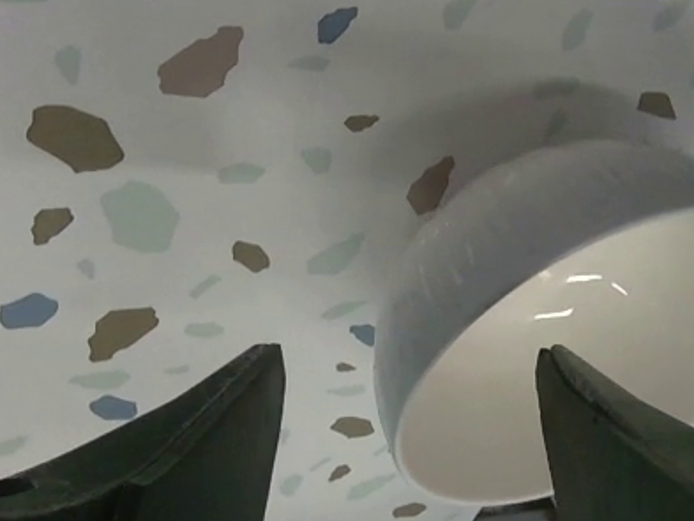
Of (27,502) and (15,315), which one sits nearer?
(27,502)

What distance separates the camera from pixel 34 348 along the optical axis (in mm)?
207

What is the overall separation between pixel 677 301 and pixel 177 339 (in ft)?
0.504

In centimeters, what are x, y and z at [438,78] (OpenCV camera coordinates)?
(2.4, -4.7, 17.9)

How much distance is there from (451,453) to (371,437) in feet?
0.321

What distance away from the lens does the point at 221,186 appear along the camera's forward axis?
0.607 ft

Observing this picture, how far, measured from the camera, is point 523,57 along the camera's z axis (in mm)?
181

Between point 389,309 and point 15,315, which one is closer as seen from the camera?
point 389,309

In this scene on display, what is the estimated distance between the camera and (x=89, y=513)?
63mm

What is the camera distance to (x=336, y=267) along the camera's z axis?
21.6cm

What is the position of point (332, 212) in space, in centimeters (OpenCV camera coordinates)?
(-0.4, -1.4, 20.1)

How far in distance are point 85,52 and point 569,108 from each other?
0.417 feet

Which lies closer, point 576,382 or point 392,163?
point 576,382

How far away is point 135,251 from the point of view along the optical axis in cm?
19.2

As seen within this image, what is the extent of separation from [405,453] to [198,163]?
3.52 inches

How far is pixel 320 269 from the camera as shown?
0.215m

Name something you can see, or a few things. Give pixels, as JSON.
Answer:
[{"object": "white bowl", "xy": [594, 302]}]

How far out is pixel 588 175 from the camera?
151 mm
